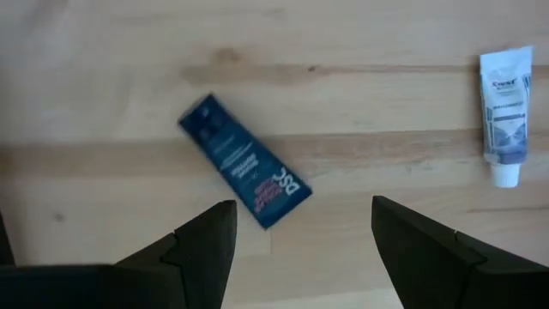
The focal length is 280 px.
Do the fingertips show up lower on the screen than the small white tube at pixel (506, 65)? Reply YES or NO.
YES
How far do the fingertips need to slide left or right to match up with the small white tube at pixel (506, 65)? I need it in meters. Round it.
right by 0.15 m
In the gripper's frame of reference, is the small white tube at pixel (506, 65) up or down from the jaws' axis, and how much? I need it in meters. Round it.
up by 0.05 m
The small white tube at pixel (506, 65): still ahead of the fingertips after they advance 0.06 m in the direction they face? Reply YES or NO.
YES
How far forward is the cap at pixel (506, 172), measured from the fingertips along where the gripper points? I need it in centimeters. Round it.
10 cm
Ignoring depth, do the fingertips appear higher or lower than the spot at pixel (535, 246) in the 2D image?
higher
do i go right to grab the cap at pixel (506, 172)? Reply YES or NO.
YES
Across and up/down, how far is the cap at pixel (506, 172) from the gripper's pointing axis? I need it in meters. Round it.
right by 0.17 m / down by 0.03 m
